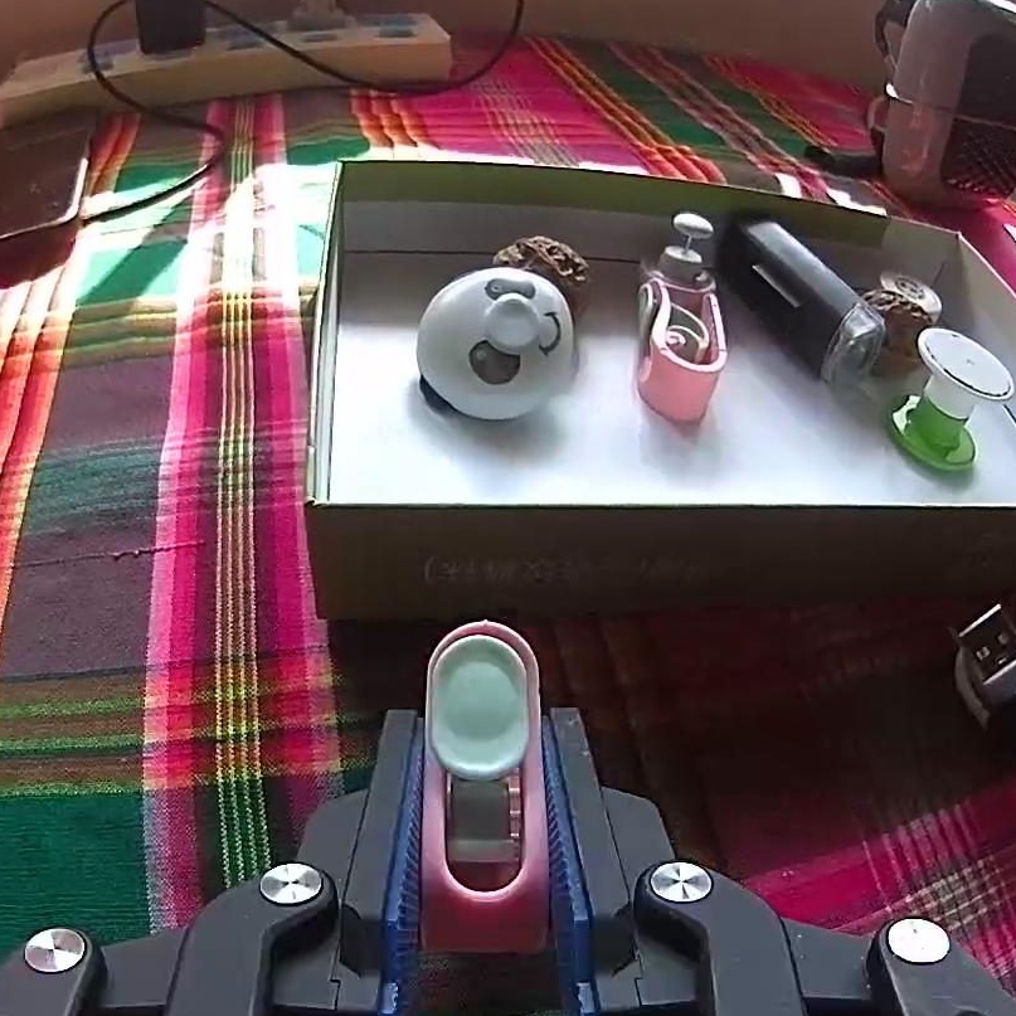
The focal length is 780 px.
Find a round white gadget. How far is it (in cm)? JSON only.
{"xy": [495, 336], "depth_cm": 19.0}
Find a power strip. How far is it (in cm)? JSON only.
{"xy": [377, 47], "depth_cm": 35.2}
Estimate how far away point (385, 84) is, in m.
0.36
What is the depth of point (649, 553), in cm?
14.8
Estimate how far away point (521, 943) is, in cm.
9.6
